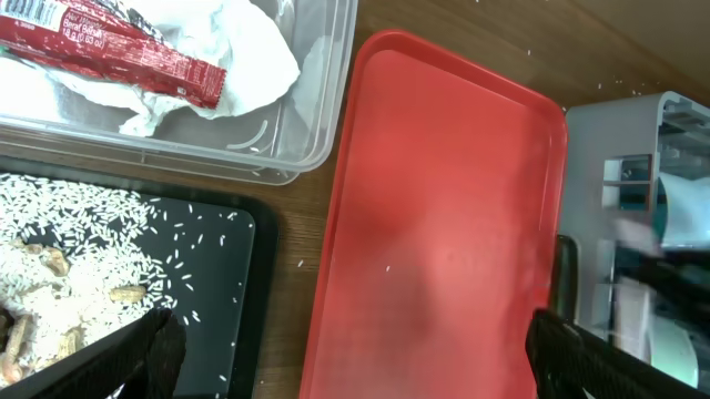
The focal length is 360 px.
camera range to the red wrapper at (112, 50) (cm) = 21.0
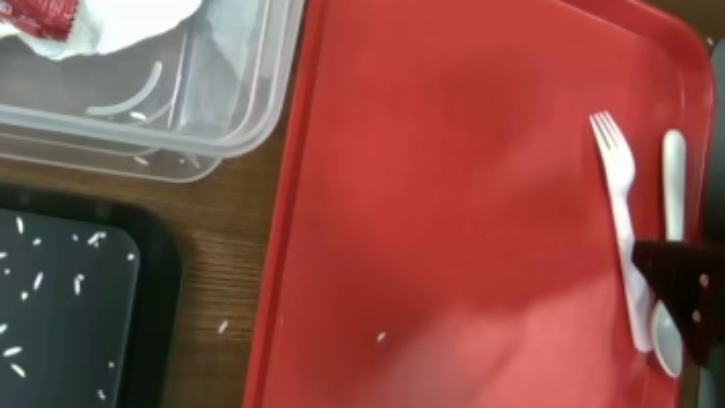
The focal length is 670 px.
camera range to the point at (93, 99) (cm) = 27.5
